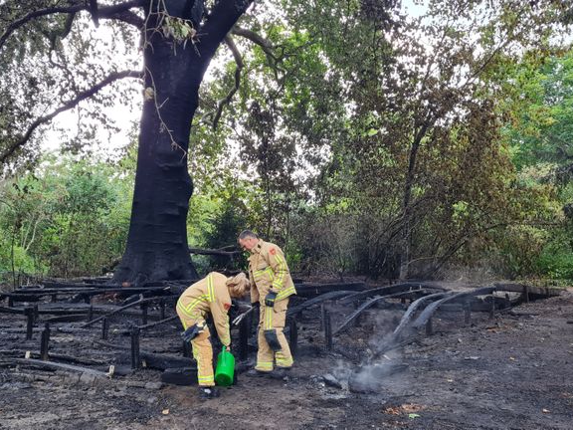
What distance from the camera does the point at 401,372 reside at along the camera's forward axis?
21.8 feet

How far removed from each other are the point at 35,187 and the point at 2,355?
2134cm

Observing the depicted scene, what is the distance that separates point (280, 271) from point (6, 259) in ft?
46.2

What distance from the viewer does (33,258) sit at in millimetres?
18416

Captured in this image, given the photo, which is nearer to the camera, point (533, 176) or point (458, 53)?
point (458, 53)

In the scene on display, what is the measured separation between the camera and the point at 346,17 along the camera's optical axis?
13.8 metres

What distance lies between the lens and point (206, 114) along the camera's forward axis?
1680cm

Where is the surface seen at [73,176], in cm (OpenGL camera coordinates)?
(-879, 158, -2167)

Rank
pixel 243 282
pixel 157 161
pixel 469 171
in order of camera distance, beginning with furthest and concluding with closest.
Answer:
pixel 469 171
pixel 157 161
pixel 243 282

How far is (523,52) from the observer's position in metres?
14.5

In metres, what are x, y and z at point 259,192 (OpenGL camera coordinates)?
(-0.86, 0.69, -16.71)

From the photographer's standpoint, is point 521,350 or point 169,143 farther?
point 169,143

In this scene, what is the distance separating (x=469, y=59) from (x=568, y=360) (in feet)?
29.0

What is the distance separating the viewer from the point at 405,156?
1413 centimetres

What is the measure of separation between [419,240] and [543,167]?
7615 mm

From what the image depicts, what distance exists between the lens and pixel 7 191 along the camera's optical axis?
17251 millimetres

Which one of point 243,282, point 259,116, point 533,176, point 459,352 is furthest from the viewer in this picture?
point 533,176

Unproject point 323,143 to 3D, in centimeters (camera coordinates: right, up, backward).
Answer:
(108, 209, -1592)

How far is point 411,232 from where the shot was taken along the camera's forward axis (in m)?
14.3

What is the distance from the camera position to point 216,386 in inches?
221

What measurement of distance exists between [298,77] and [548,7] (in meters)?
6.64

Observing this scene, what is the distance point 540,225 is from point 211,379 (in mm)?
12689
